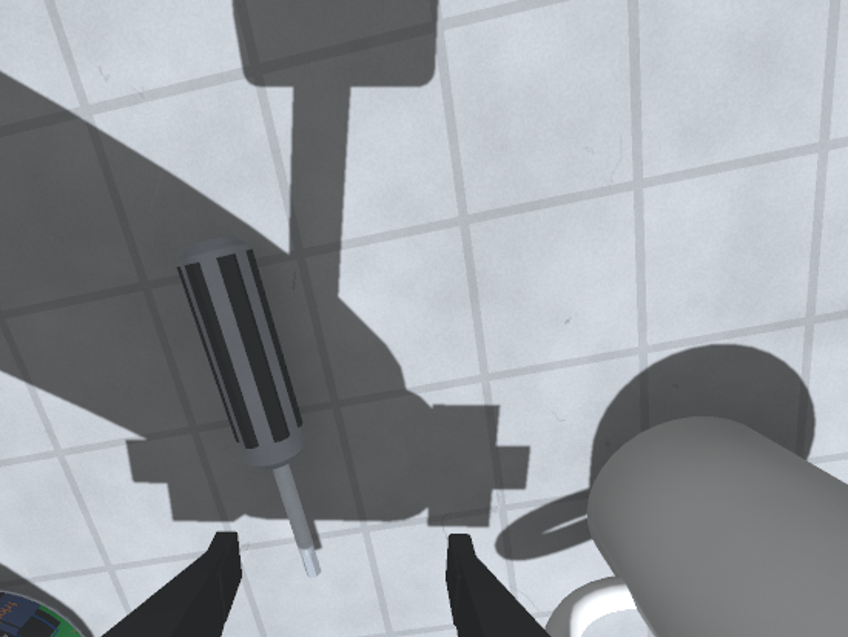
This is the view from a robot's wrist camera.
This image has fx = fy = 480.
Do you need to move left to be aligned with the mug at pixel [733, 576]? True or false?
False

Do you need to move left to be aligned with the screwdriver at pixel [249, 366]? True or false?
True

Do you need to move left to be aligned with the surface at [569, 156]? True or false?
False

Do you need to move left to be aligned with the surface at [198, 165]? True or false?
True

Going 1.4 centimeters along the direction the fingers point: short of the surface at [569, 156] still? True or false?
True

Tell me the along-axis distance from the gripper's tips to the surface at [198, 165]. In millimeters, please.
31 millimeters along the approach axis.

